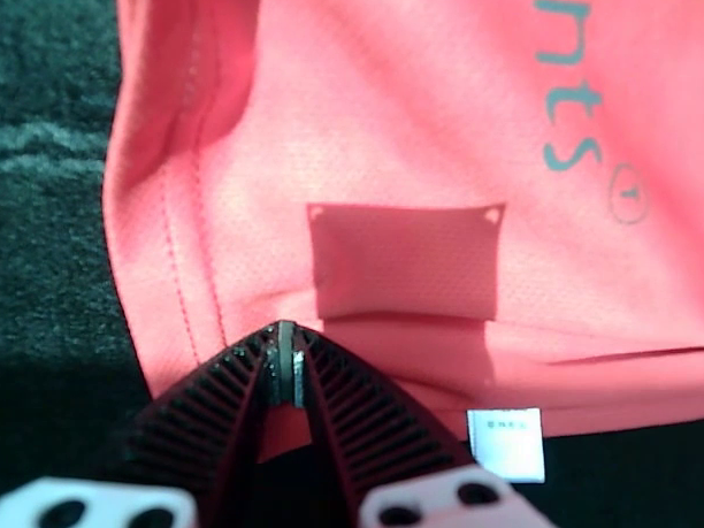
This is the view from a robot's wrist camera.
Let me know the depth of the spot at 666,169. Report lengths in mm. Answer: 127 mm
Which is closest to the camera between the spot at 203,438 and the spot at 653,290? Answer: The spot at 203,438
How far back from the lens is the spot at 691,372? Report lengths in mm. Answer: 135 mm
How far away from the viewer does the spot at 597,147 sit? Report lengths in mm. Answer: 123 mm
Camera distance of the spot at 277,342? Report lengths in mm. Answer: 118 mm
